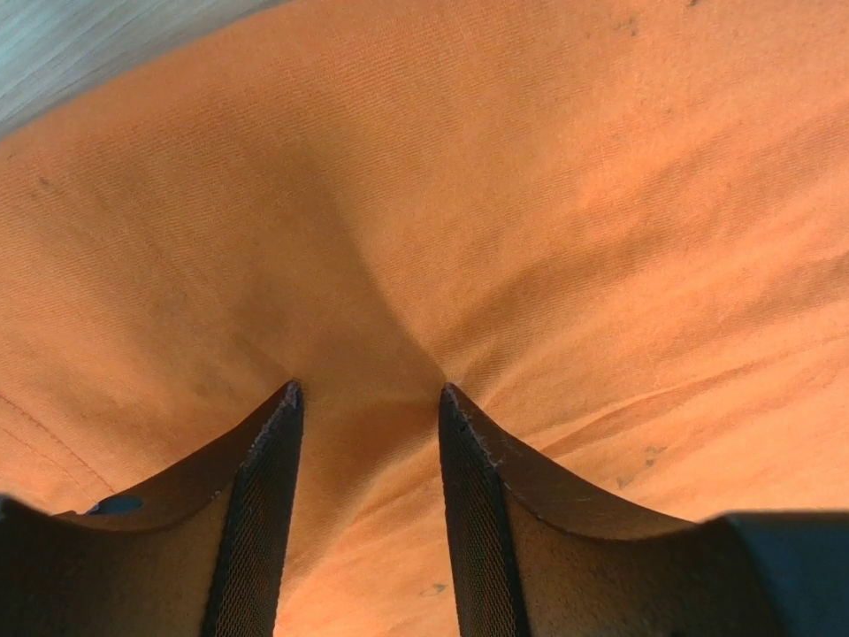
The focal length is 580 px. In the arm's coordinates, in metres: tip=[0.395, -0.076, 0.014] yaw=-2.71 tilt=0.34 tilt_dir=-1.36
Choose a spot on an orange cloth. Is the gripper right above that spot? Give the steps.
Orange cloth: at (562, 204)
Where the gripper would land: (368, 392)
Error right in the picture ≈ 0.043 m
Error up in the picture ≈ 0.051 m
Picture right, in the arm's axes = (cos(yaw), sin(yaw)) = (cos(-2.71), sin(-2.71)) = (-0.908, -0.418)
Picture up, in the arm's axes = (-sin(yaw), cos(yaw)) = (0.418, -0.908)
Move = error right * picture right + error up * picture up = 0.043 * (-0.908, -0.418) + 0.051 * (0.418, -0.908) = (-0.018, -0.064) m
Goal = tip + move = (0.395, -0.076) + (-0.018, -0.064) = (0.377, -0.140) m
Length of the move = sqrt((-0.018)^2 + (-0.064)^2) = 0.066 m
Lined up (within 0.02 m)? 0.066 >= 0.02, so no
